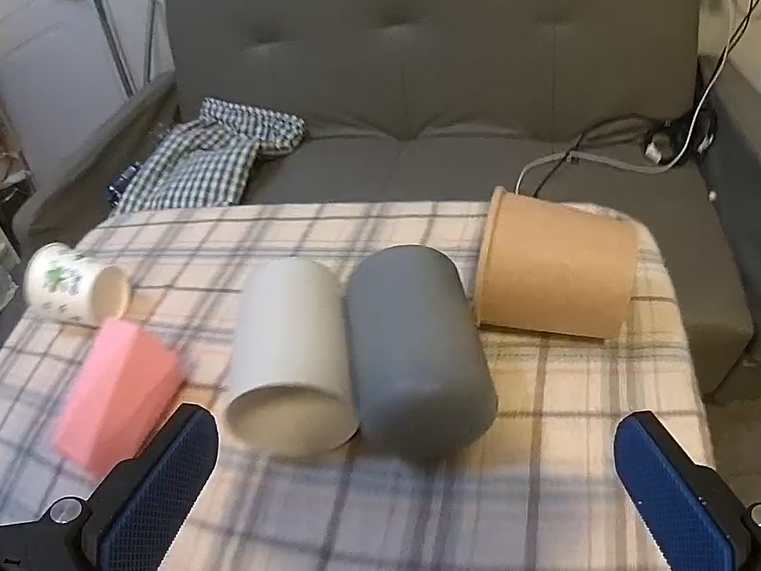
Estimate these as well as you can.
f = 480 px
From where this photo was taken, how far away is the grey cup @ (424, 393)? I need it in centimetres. From where the picture was taken, the grey cup @ (424, 393) is about 21.3 cm away.
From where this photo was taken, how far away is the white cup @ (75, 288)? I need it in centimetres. From where the picture was taken, the white cup @ (75, 288) is about 31.4 cm away.
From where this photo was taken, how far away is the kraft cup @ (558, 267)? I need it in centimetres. From where the picture was taken, the kraft cup @ (558, 267) is about 25.3 cm away.
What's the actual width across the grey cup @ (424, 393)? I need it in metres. For the grey cup @ (424, 393), the width is 0.066 m.
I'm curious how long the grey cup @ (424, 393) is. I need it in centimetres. Judging from the image, the grey cup @ (424, 393) is about 11.8 cm long.
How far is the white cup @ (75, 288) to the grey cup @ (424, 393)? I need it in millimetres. The straight-line distance between the white cup @ (75, 288) and the grey cup @ (424, 393) is 300 mm.
